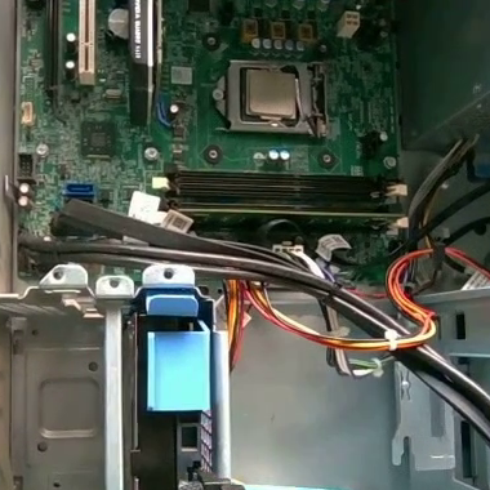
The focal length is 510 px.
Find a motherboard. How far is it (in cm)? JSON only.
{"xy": [240, 106], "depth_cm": 32.0}
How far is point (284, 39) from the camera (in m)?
0.328
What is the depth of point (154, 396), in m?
0.165
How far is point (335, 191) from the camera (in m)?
0.319
